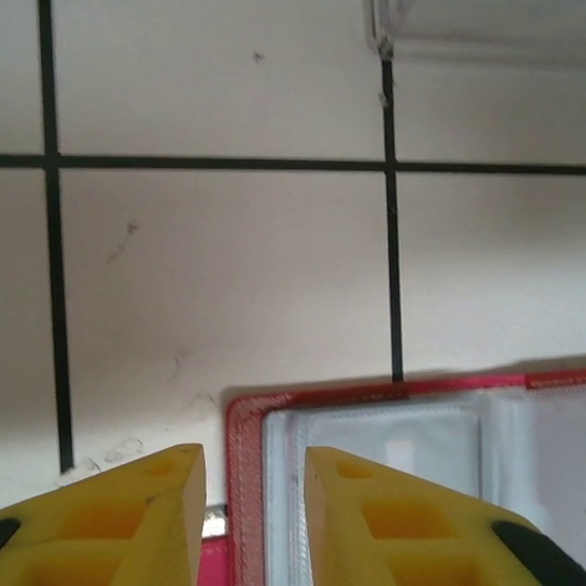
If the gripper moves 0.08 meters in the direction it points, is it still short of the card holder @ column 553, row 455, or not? No
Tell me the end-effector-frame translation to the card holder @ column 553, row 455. 0.100 meters to the right, 0.050 meters down, 0.053 meters forward
